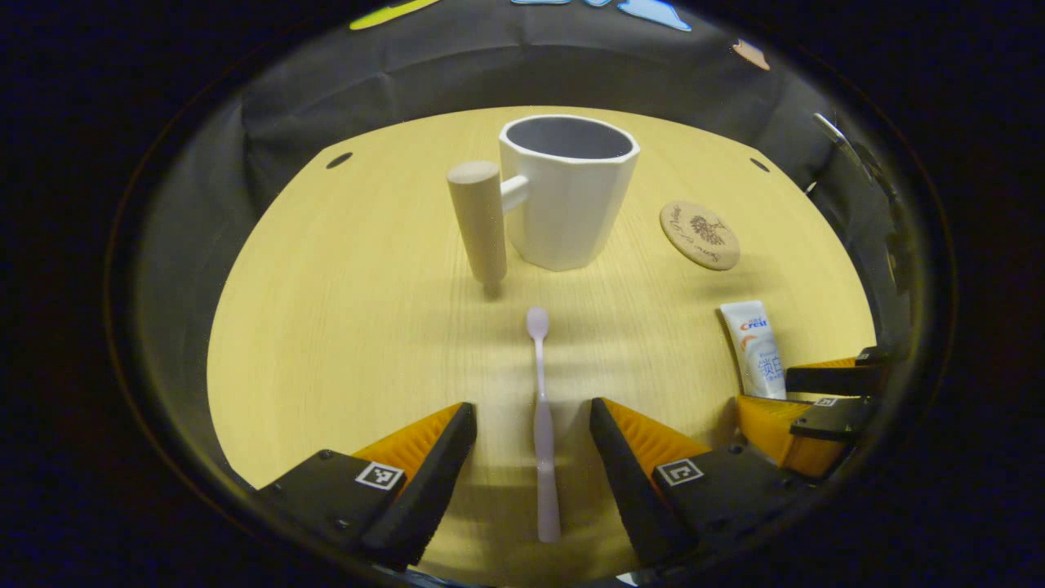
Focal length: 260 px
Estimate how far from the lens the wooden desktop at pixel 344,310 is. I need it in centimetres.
19.7 cm
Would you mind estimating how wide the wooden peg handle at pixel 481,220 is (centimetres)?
2.2 cm
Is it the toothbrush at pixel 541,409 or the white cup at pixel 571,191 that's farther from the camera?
the toothbrush
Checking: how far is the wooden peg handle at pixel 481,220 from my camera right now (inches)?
4.8 in
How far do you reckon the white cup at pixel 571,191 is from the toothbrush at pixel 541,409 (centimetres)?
14.7 cm
